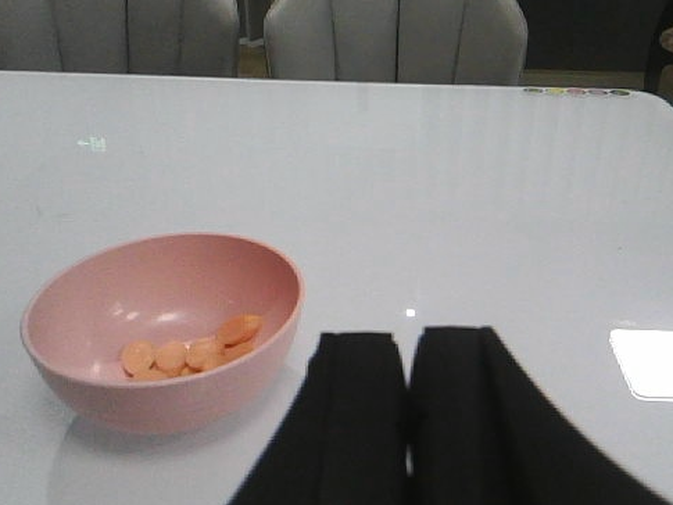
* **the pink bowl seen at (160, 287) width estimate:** 12.8 centimetres
